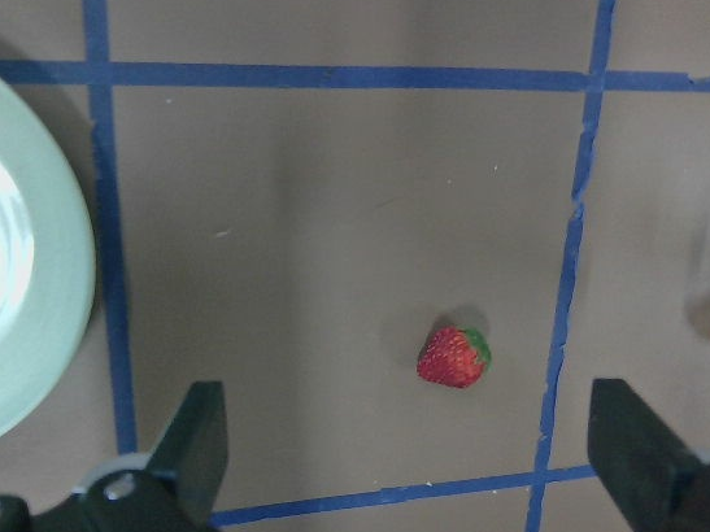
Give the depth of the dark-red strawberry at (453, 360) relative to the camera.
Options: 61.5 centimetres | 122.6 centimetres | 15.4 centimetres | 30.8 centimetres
30.8 centimetres
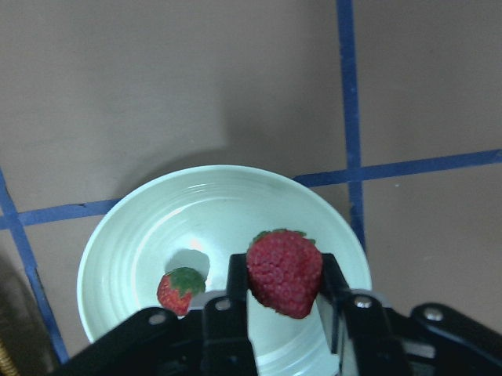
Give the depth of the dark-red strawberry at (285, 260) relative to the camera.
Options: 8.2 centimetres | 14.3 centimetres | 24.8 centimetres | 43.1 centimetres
14.3 centimetres
